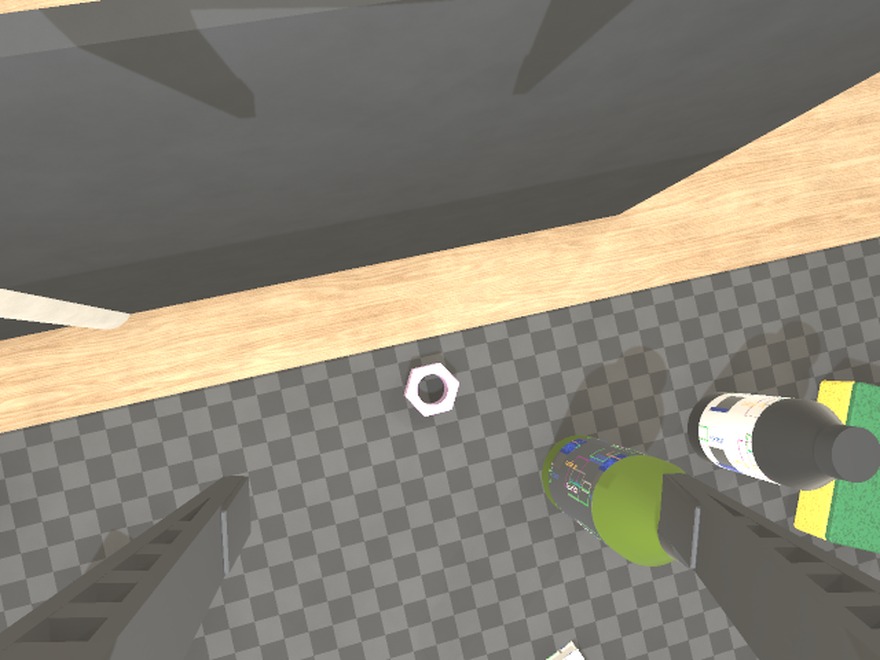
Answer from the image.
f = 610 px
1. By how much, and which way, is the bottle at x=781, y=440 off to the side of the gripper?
Approximately 20.2 cm right.
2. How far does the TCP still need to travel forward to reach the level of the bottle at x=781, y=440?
It's 19.8 cm.
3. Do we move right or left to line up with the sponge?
It's right for the sponge.
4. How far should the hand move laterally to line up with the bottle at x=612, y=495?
9.3 cm right, roughly.
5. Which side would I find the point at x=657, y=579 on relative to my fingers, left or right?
right
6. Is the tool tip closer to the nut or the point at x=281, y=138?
Closest is the nut.
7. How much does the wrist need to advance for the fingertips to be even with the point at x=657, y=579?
Looks like 26.3 cm.
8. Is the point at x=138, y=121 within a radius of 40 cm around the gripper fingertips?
yes
